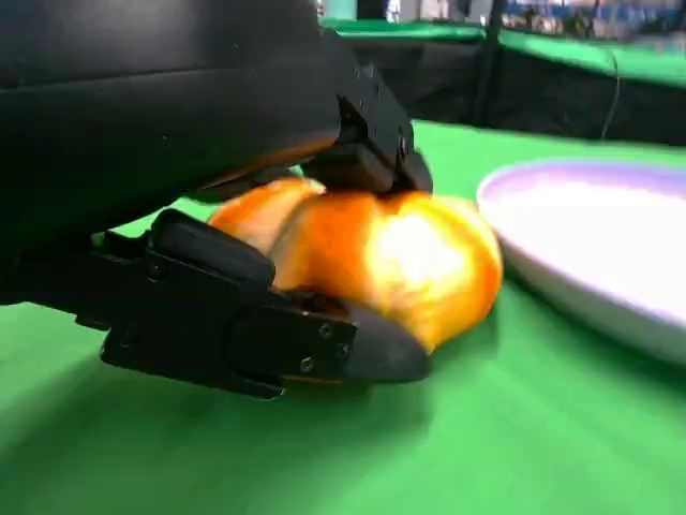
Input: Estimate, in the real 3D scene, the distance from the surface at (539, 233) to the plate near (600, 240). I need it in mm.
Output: Approximately 33 mm.
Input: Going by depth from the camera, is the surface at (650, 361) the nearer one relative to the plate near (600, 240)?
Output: yes
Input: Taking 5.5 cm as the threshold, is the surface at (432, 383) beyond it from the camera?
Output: yes
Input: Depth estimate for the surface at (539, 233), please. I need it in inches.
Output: Depth: 9.1 in.
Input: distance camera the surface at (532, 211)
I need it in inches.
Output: It's roughly 9.8 in from the lens.
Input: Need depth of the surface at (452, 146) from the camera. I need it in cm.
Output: Around 42.1 cm.
